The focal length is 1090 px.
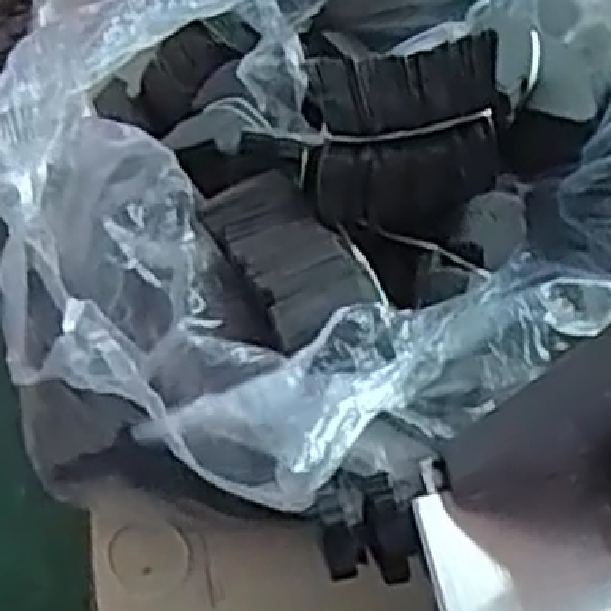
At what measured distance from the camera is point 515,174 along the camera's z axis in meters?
0.654

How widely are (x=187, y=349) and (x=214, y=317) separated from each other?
0.079 ft

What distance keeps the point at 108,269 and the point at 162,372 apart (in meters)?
0.072

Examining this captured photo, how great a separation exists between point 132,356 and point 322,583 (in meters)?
0.187

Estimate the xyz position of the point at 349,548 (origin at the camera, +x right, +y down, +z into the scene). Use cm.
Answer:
(2.0, 10.9, 50.6)

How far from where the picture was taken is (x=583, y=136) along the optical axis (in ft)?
2.010

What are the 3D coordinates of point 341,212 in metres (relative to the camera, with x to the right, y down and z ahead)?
(0.019, -0.049, 0.577)

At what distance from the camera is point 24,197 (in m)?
0.569

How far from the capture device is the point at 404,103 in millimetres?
549

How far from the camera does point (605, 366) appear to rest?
0.438 m

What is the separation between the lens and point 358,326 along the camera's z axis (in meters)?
0.522

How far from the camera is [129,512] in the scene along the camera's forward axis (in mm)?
673

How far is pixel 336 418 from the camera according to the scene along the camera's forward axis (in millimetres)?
481

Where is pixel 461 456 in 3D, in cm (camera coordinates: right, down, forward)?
(6.8, 6.5, 48.0)

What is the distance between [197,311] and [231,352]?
1.40 inches

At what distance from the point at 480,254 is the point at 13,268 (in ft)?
0.835

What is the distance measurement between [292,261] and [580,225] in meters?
0.156

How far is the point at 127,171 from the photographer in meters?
0.602
